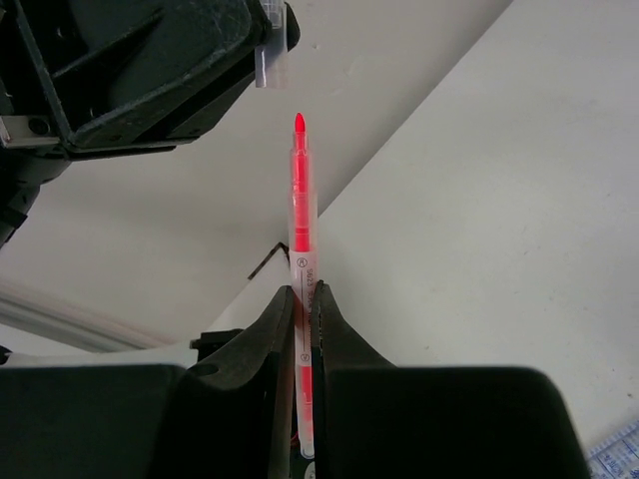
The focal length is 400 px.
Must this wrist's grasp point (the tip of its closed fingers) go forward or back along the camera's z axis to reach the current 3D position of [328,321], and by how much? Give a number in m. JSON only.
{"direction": "back", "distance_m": 0.045}

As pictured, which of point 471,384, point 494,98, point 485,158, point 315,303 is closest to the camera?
point 471,384

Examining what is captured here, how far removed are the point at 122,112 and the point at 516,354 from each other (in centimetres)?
32.6

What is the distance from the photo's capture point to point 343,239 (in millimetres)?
585

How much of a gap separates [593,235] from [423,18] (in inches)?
16.03

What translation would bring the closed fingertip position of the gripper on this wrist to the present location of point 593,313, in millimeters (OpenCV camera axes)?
(210, 35, 144)

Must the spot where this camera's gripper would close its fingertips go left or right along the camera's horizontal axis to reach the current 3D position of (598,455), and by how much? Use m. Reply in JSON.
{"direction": "right", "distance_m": 0.181}

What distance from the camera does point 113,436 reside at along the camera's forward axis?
0.031 metres

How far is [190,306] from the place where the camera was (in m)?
0.724

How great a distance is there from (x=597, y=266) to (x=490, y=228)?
109 millimetres

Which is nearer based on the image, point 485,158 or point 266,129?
point 485,158

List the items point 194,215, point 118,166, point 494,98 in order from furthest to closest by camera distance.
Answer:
point 194,215 → point 118,166 → point 494,98

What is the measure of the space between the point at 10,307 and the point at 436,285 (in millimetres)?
641

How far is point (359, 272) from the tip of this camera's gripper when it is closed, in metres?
0.375

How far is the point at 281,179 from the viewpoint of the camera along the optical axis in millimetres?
638

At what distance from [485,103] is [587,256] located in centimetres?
25.9

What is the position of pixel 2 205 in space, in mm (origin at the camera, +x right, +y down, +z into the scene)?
(-183, -21, 224)

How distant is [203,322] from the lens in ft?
2.465

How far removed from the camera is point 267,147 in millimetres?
604

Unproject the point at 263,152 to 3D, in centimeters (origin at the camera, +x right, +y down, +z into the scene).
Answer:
(-9.0, -13.9, 60.7)

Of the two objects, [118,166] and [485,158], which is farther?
[118,166]

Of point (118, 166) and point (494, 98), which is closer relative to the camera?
point (494, 98)

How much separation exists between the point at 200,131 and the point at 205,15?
0.062m

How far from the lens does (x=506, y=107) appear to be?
0.465 m

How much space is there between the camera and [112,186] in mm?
571

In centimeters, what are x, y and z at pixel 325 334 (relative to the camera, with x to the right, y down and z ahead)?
(0.1, 2.2, 9.5)

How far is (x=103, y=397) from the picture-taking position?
3.3 centimetres
